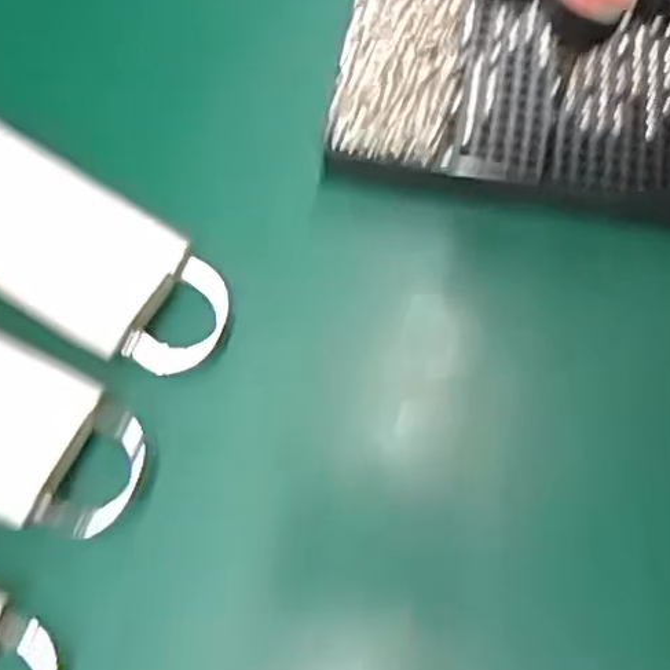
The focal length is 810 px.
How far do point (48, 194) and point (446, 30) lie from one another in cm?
15.0

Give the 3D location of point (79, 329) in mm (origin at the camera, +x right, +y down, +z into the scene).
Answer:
(-78, -3, 265)

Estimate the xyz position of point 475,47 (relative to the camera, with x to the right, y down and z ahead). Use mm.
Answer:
(52, -107, 290)

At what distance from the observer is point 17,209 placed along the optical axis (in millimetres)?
272

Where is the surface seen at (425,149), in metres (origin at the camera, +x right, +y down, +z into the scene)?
(0.032, -0.065, 0.277)

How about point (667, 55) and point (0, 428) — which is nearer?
point (0, 428)

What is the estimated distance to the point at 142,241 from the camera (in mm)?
272

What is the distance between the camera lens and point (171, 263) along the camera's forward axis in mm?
269

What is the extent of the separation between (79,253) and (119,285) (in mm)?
17

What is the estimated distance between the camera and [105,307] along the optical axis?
26.6 cm

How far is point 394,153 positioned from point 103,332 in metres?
0.111

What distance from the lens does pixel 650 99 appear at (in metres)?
0.282

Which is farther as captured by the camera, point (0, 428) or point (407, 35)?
point (407, 35)

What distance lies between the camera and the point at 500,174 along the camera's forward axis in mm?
274

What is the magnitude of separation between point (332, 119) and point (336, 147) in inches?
0.41

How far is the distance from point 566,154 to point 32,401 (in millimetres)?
192

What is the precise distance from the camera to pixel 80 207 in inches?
10.77

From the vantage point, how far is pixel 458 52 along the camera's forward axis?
288 mm

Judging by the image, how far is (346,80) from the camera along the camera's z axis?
0.277 m
